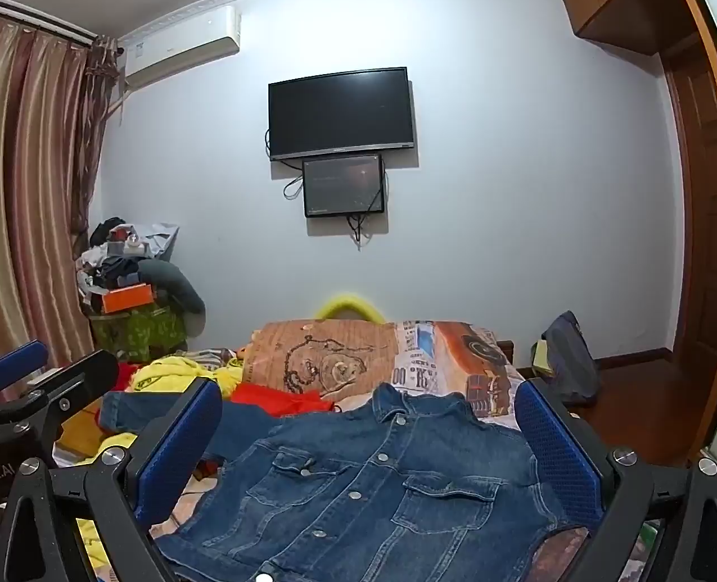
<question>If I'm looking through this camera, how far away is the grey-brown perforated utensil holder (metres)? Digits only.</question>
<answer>not visible</answer>
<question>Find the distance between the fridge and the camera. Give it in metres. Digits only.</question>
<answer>can't see any fridge</answer>
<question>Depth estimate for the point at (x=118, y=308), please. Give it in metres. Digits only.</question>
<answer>1.41</answer>
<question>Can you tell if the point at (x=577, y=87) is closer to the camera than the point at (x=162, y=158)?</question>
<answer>yes</answer>
